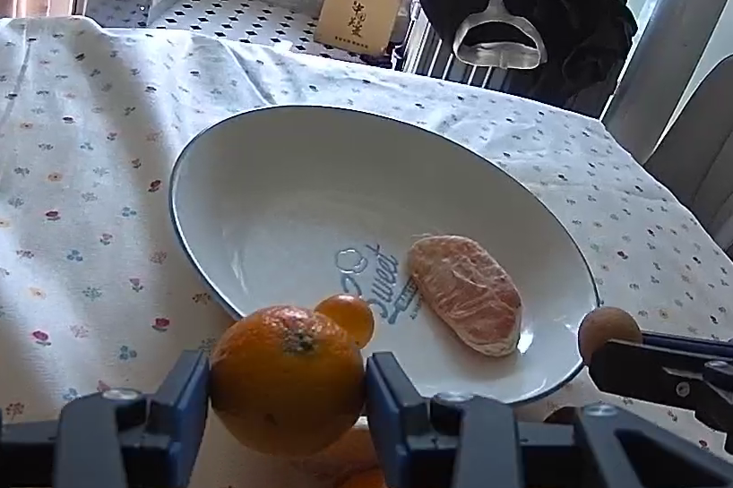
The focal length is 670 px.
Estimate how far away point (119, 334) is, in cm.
25.9
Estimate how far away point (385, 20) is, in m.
2.478
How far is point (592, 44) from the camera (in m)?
1.151
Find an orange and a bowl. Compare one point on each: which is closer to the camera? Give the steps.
Orange: pixel (287, 380), depth ≈ 13.8 cm
Bowl: pixel (298, 185), depth ≈ 34.9 cm
Comparison: 13.8 < 34.9
Closer to the camera: orange
